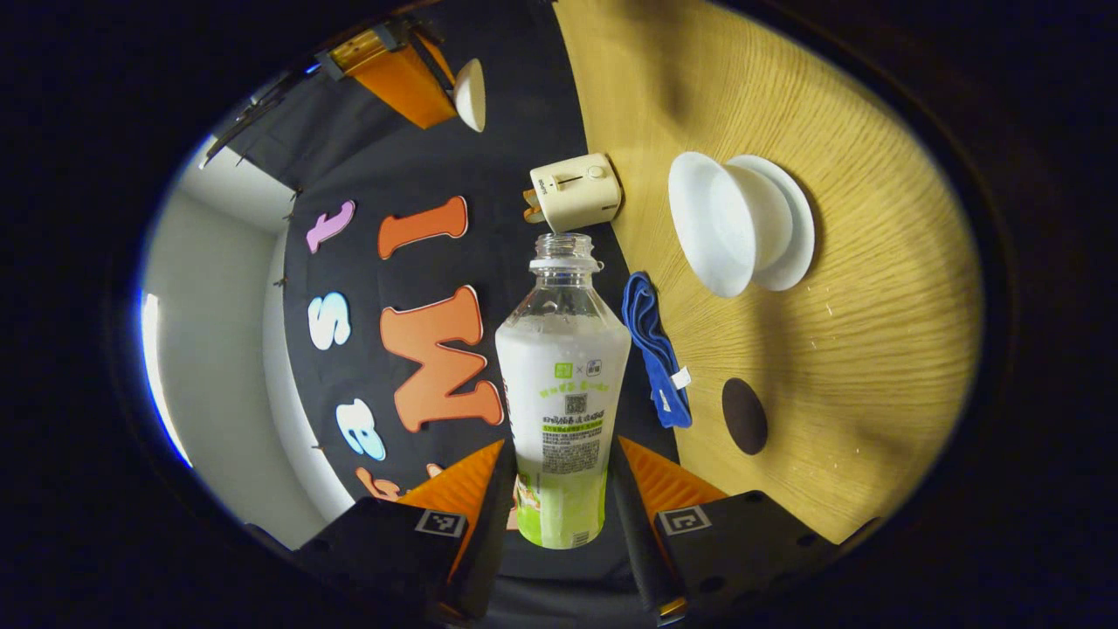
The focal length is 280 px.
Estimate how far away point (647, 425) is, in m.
0.583
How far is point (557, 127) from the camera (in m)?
0.643
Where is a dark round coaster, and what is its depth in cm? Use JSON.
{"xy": [743, 411], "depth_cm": 21.7}
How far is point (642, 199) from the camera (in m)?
0.367
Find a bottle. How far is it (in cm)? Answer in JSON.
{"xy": [564, 339], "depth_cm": 9.4}
